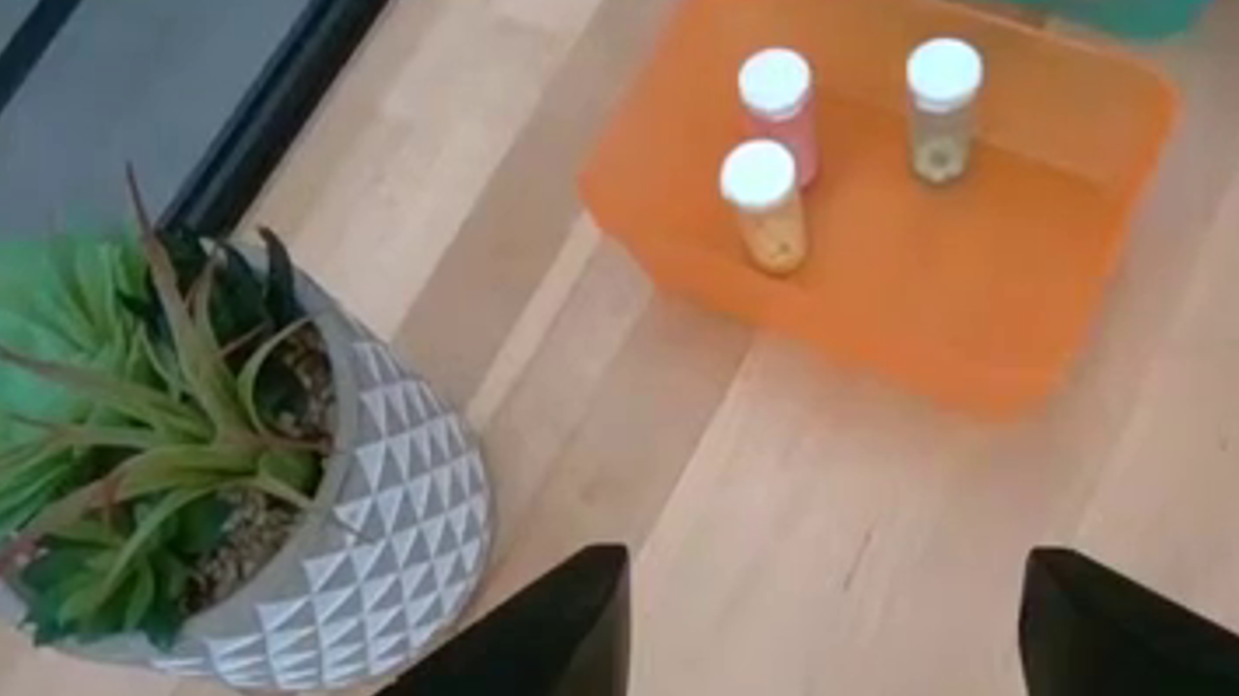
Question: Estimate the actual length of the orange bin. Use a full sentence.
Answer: Taking its longest dimension, the orange bin measures about 19.5 centimeters.

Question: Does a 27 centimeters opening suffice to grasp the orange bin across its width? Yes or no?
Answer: yes

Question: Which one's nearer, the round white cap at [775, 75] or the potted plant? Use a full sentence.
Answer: Weighing the round white cap at [775, 75] against the potted plant for camera distance, the nearer is the potted plant.

